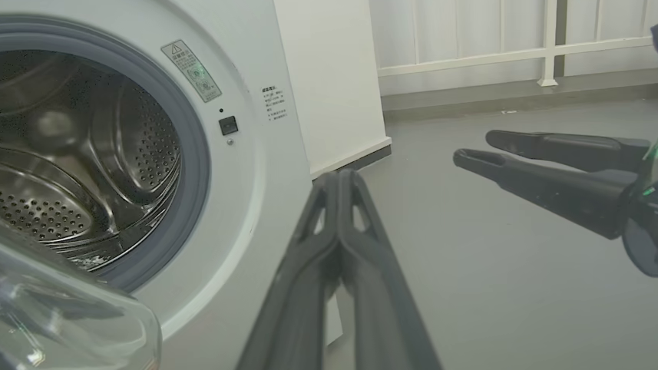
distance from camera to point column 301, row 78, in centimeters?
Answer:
It's 118.2 centimeters away.
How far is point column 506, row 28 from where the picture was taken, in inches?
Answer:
62.2 inches or so.
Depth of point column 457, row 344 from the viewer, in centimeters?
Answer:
69.8 centimeters.
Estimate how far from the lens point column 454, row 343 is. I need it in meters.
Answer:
It's 0.702 meters away.
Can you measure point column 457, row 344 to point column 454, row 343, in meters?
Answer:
Looks like 0.007 meters.
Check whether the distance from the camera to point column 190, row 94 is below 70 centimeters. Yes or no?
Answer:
Yes.
